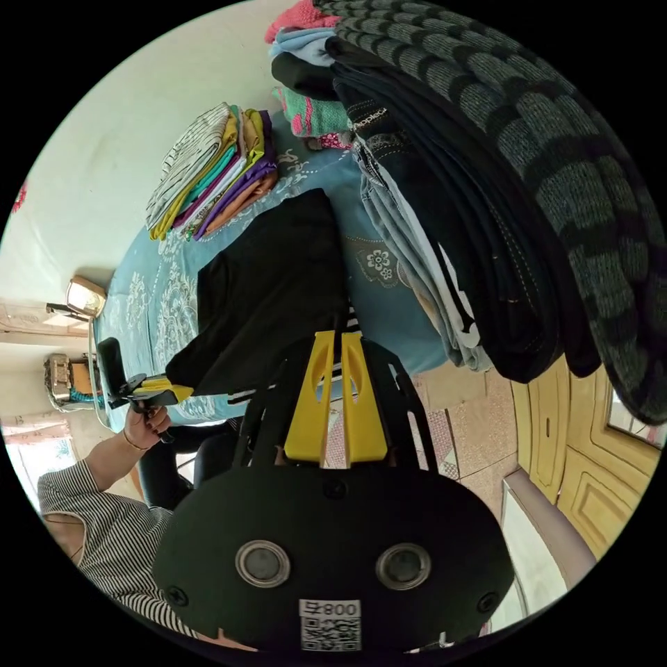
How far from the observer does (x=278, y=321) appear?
0.310 m

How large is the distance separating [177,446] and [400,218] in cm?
97.0

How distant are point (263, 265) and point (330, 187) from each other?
21.2cm

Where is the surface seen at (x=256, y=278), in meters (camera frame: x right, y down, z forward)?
(-0.146, -0.111, 0.331)

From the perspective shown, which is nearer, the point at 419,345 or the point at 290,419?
the point at 290,419

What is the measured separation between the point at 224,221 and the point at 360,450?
0.564m

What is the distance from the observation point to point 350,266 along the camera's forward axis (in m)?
0.312

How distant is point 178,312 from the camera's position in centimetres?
44.3

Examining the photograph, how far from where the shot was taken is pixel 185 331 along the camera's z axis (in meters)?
0.427

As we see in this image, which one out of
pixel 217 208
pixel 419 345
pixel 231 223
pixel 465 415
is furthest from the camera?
pixel 465 415

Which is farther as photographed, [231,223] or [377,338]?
[231,223]

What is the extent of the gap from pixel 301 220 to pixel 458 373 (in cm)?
80.4

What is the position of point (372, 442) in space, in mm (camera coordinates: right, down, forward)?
(13, 37, 62)

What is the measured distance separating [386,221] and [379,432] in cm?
25.0

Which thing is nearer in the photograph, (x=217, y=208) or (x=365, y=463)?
(x=365, y=463)

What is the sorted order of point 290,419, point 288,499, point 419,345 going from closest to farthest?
point 288,499
point 290,419
point 419,345

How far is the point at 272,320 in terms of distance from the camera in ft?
1.026

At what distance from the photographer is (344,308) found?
0.289 metres

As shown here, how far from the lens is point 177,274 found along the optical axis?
1.508ft

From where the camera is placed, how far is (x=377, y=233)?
0.305 m

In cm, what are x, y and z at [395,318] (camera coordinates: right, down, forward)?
(9.2, -3.1, 29.0)

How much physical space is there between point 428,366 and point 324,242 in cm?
26.5

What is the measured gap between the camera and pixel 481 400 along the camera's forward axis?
2.286 feet
